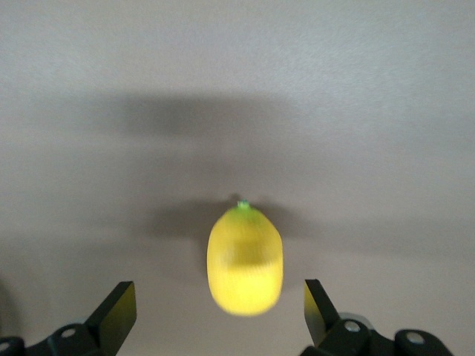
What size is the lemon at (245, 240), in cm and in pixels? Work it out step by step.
Real size: about 8.7 cm
Edges: (245, 200), (245, 315)
Apparent size = 315 - 200 = 115 px
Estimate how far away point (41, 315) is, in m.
0.296
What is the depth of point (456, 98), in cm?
20.6
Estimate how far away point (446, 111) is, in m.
0.209
